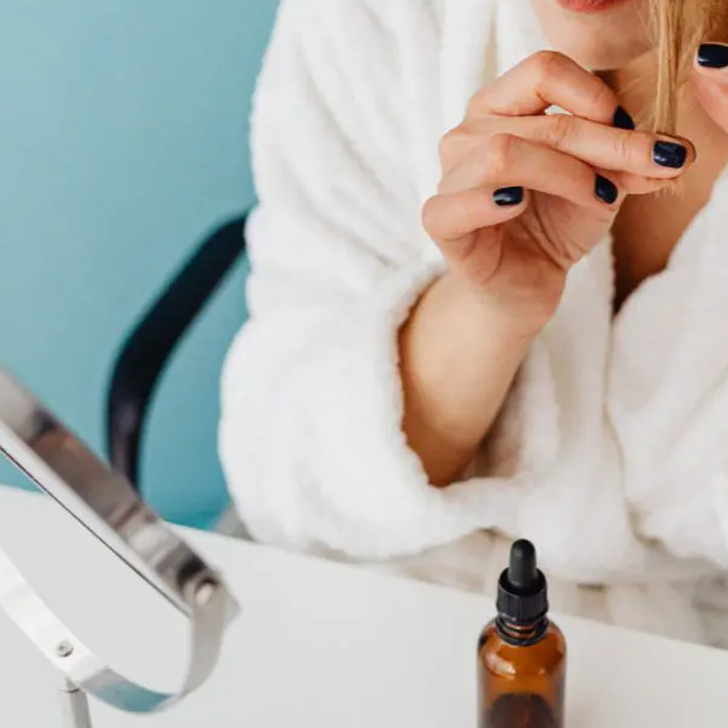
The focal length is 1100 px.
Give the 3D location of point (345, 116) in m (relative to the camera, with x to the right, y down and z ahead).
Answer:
(-0.01, -0.19, 0.86)

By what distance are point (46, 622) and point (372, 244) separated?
49 centimetres

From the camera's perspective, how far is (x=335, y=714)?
56 cm

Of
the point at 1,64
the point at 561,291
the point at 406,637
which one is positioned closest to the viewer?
the point at 406,637

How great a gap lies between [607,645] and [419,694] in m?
0.10

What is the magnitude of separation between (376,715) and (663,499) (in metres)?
0.31

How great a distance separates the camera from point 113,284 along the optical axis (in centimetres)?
122

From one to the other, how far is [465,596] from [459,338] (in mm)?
182

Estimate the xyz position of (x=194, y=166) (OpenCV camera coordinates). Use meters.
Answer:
(-0.18, -0.21, 1.15)

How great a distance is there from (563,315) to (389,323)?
129 millimetres

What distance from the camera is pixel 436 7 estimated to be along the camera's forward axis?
84 centimetres

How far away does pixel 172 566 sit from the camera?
31 cm

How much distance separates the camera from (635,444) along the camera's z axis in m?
0.77

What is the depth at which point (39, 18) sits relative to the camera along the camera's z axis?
3.50 feet

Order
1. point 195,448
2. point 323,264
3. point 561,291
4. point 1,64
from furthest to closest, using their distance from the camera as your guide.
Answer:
point 195,448
point 1,64
point 323,264
point 561,291

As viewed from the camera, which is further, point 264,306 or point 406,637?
point 264,306

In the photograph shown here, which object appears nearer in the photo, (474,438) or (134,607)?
(134,607)

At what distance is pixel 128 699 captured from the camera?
403mm

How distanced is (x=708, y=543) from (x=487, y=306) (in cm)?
23

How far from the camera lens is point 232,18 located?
106cm

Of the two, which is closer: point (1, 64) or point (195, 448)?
point (1, 64)

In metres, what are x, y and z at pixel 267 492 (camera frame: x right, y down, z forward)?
(-0.07, 0.09, 0.79)

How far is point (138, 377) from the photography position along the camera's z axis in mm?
893
